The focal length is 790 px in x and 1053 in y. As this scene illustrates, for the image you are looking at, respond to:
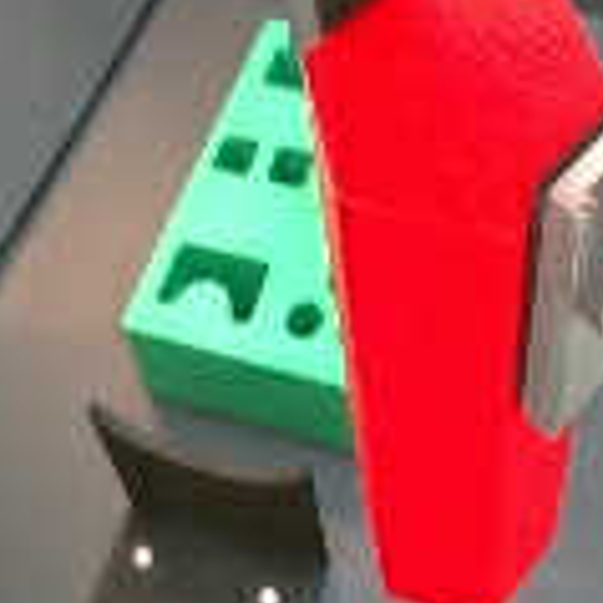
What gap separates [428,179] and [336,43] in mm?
32

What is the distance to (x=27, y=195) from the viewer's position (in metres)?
0.62

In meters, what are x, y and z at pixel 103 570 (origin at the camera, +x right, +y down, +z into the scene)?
(-0.111, 0.115, 0.457)

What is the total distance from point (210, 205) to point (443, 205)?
41.6 centimetres

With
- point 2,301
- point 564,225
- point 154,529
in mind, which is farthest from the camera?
point 2,301

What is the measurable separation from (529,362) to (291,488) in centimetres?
27.8

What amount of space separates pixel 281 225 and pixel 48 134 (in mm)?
232

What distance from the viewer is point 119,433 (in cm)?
42.4

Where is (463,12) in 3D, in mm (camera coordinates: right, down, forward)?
(29, -38, 143)

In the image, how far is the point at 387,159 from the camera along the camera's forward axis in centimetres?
12.1

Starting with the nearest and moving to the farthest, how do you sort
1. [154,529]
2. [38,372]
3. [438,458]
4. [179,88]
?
[438,458]
[154,529]
[38,372]
[179,88]

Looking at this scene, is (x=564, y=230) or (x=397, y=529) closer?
(x=564, y=230)

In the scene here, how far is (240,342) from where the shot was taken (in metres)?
0.46

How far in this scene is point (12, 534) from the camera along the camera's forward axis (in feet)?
1.58

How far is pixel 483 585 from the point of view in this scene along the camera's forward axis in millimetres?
165

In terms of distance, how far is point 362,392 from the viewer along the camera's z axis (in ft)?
0.46

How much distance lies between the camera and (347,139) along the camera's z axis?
0.12 m

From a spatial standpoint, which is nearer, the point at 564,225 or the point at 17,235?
the point at 564,225

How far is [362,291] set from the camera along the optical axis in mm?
126

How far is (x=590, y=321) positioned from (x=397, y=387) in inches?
1.44

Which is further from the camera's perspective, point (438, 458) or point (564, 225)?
point (438, 458)

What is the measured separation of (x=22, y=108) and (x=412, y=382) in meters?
0.56

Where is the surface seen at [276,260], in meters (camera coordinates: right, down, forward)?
(-0.014, -0.017, 0.490)
